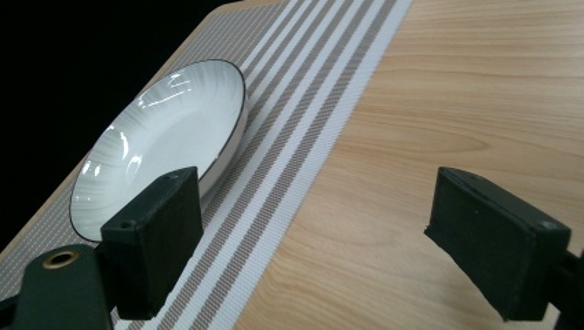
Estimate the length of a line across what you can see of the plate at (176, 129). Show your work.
Actual size ≈ 17.0 cm
Edges: (80, 236), (241, 75)
Size in the image = √((241 − 80)² + (236 − 75)²) = 228 px
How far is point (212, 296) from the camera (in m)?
0.173
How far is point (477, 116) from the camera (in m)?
0.161
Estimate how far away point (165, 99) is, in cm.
30.3
